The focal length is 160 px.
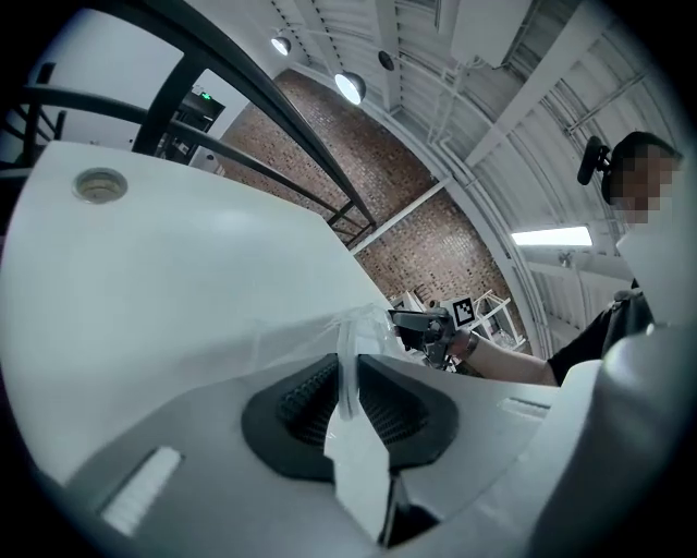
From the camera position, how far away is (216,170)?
12.777 ft

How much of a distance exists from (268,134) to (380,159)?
10.003 feet

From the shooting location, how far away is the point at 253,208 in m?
0.29

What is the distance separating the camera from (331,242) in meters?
0.56

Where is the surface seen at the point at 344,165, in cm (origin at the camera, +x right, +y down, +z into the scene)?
(-6.7, -221.4, 294.6)

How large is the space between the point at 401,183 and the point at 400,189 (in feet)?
0.36

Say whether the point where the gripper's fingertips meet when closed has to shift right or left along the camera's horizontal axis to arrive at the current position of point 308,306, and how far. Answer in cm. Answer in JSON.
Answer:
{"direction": "left", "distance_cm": 7.2}

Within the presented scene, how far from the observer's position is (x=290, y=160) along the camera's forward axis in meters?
3.20

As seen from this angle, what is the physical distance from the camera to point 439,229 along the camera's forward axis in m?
2.71

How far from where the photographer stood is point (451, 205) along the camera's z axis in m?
2.58

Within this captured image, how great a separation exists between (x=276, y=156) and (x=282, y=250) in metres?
4.39

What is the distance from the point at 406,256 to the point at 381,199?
1.16 meters

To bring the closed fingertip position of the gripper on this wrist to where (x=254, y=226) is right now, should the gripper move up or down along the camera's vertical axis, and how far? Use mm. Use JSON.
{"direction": "up", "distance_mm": 142}

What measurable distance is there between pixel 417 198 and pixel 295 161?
273.0 centimetres

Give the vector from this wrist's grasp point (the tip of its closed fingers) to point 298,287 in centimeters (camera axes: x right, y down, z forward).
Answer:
(-9.2, -3.4, 16.4)

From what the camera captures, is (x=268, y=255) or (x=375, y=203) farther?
(x=375, y=203)

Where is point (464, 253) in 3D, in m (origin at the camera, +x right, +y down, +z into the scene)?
(2.129, -0.406, 2.643)

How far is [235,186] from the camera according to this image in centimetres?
27.3

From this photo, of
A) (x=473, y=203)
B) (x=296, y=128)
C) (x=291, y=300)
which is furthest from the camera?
(x=473, y=203)

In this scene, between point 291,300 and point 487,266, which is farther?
point 487,266

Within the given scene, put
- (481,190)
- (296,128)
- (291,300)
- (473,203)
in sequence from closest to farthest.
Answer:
(291,300) < (296,128) < (481,190) < (473,203)

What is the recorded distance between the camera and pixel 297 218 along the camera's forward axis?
443 mm

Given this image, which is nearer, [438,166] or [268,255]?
[268,255]

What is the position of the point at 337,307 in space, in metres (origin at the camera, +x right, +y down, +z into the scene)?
(-0.023, 0.066, 0.334)

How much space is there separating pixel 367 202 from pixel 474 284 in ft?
8.42

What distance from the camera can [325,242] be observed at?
511mm

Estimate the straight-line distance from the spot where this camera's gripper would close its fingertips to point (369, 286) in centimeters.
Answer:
50.0
